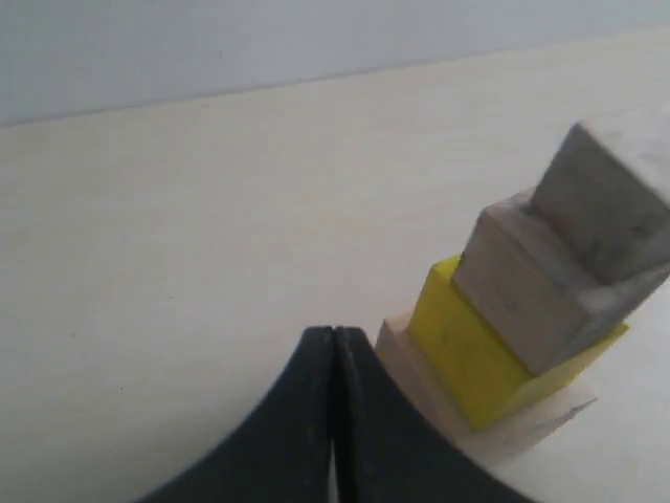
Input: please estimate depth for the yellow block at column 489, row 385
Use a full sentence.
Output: The camera sees the yellow block at column 489, row 385 at a depth of 220 mm.
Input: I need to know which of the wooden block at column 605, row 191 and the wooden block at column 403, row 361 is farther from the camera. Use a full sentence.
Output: Comparing how far the wooden block at column 605, row 191 and the wooden block at column 403, row 361 are from the camera, the farther is the wooden block at column 403, row 361.
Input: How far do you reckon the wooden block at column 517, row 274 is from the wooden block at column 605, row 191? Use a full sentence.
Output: The distance separating the wooden block at column 517, row 274 and the wooden block at column 605, row 191 is roughly 41 mm.
